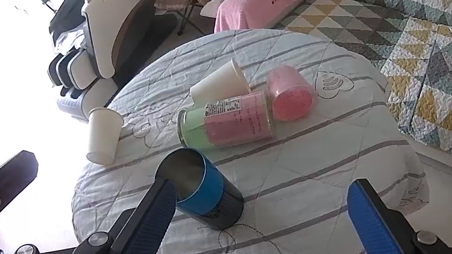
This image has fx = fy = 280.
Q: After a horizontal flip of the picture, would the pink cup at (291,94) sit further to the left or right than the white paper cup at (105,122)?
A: left
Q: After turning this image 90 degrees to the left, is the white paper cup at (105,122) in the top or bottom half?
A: bottom
